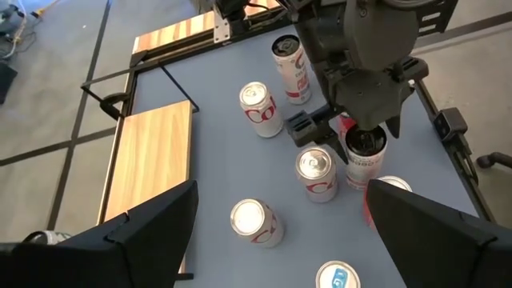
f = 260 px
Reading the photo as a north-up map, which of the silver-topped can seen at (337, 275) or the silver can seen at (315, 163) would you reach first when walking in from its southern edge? the silver-topped can
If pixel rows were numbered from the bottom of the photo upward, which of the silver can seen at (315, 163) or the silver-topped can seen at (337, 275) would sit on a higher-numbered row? the silver can
